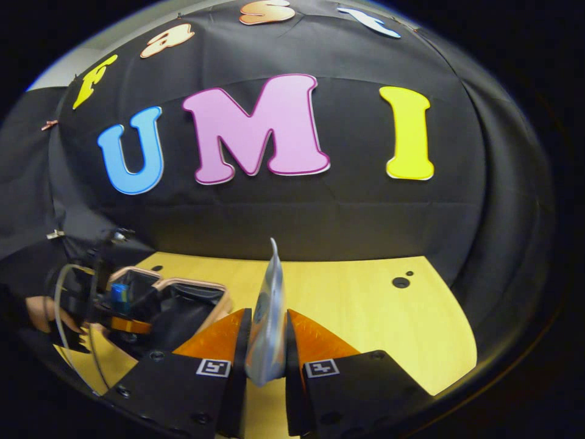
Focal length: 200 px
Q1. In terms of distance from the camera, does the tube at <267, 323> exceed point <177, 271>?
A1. no

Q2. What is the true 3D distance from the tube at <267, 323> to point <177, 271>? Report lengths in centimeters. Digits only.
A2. 68.5

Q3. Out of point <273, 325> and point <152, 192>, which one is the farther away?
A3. point <152, 192>

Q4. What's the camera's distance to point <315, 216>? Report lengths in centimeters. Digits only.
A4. 55.8

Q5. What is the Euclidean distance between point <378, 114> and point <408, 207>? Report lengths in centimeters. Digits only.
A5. 31.3

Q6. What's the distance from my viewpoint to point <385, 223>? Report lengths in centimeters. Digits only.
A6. 55.3

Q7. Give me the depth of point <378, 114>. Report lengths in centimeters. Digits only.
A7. 41.0

